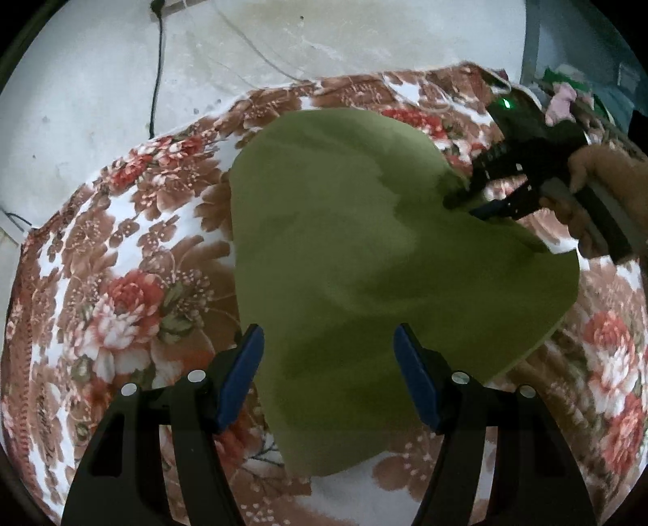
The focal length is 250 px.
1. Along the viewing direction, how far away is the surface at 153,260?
around 30.0 cm
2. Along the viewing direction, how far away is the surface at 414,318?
around 18.6 cm
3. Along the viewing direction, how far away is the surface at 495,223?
around 23.0 cm
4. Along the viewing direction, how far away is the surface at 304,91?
around 48.3 cm
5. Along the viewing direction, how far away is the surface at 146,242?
around 32.6 cm
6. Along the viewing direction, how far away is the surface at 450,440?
around 4.8 cm
